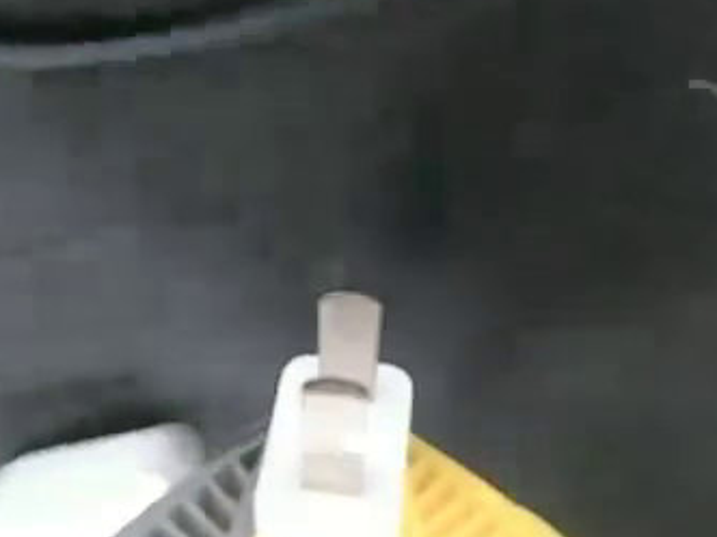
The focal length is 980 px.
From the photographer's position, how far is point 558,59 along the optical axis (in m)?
0.125

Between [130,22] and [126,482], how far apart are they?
65mm

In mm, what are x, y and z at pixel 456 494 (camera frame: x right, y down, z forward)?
(11, 26, 113)

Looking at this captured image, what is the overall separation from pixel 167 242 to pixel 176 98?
0.021 meters

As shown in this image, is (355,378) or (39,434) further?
(39,434)

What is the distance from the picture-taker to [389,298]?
5.56 inches

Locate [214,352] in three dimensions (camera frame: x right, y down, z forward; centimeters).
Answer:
(-2.1, 1.2, 14.4)

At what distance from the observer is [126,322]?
142mm

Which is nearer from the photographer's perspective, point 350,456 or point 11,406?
point 350,456

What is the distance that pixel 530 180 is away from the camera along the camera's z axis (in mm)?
133

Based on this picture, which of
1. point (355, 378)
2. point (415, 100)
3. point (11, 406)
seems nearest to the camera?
point (355, 378)

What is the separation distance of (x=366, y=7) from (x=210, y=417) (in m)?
0.066

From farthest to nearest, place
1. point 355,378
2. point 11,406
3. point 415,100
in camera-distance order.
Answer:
point 11,406
point 415,100
point 355,378

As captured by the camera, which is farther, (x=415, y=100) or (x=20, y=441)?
(x=20, y=441)

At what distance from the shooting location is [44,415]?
0.488ft

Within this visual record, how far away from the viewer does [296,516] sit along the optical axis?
0.355 feet

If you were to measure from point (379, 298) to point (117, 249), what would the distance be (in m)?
0.037

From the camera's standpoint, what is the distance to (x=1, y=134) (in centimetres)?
12.8

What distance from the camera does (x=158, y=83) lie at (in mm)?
125

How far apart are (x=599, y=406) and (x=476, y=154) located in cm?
4.7

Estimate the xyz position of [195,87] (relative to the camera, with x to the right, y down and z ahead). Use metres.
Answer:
(-0.021, -0.023, 0.126)

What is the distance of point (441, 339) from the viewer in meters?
0.144
